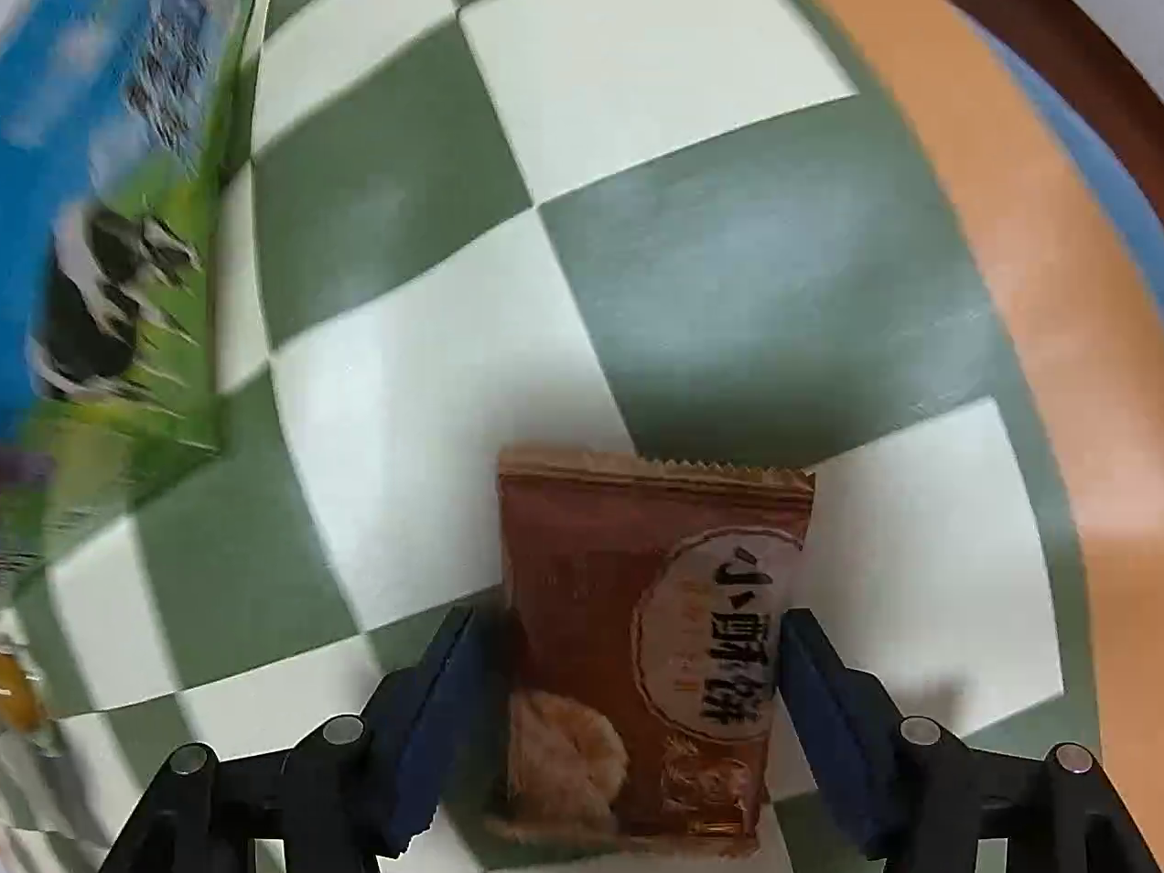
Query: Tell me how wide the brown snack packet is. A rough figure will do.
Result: 2 inches
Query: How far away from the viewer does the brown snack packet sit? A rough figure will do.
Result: 4 inches
